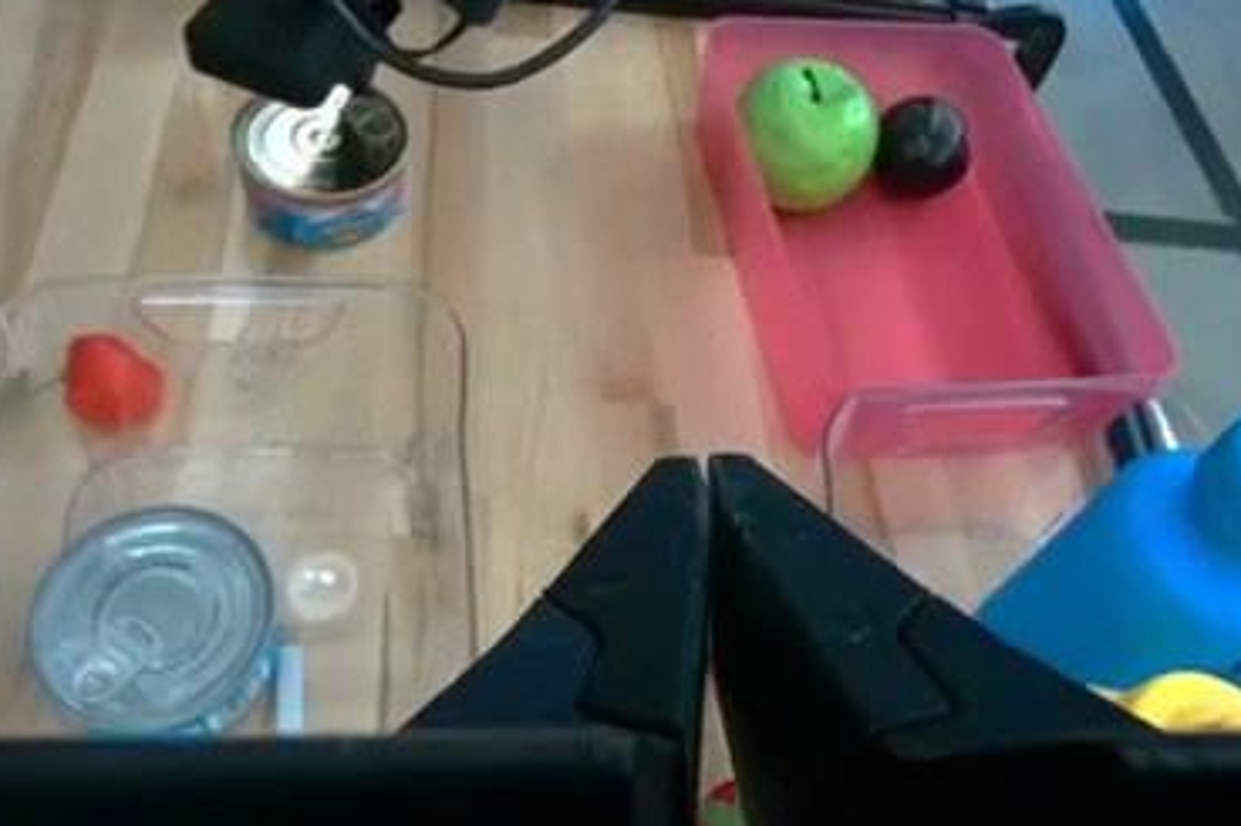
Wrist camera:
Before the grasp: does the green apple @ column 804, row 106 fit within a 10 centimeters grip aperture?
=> Yes
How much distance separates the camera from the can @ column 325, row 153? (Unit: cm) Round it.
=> 53
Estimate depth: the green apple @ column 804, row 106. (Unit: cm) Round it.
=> 58
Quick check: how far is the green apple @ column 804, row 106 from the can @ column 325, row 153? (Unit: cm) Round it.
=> 24
